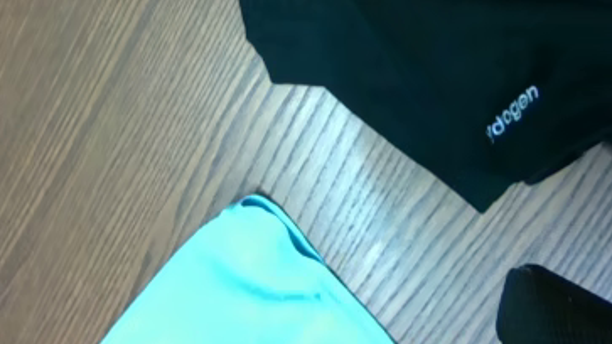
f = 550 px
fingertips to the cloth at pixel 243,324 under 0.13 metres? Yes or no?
no

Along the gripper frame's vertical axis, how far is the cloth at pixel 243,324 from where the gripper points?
down: 0.206 metres

